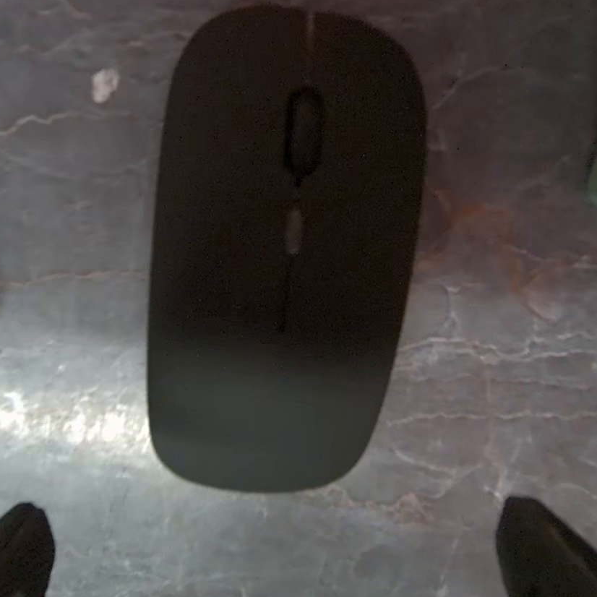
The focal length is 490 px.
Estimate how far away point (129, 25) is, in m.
0.109
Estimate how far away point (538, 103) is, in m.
0.121
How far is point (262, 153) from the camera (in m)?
0.098
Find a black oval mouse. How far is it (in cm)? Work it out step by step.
Position in the image: (294, 131)
Opposite edges: (258, 490), (307, 12)
Apparent size = √((307 − 258)² + (490 − 12)²) = 481 px
True size ≈ 10.6 cm
Depth = focal length × true size ÷ apparent size = 490 × 10.6 ÷ 481 = 10.8 cm
